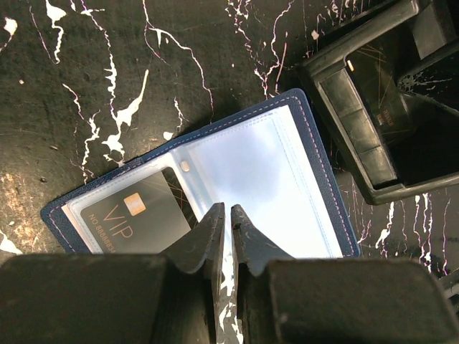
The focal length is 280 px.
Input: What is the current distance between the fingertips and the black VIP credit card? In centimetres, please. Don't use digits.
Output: five centimetres
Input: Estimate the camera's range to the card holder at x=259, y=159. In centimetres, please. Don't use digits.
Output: fifteen centimetres
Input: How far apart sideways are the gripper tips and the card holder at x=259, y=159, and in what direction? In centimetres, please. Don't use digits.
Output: right two centimetres
